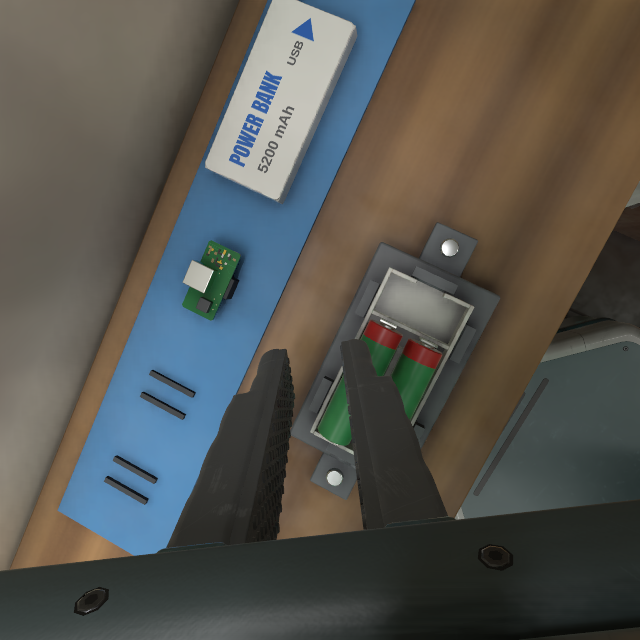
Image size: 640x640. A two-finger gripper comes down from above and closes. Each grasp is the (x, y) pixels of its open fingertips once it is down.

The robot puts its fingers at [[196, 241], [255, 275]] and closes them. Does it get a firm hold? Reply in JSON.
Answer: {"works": true}

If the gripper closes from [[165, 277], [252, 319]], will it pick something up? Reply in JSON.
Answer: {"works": true}

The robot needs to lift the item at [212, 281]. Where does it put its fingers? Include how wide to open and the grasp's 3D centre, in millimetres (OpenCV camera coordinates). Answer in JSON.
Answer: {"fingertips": [[178, 263], [252, 298]], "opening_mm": 48, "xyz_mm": [-60, -22, 266]}

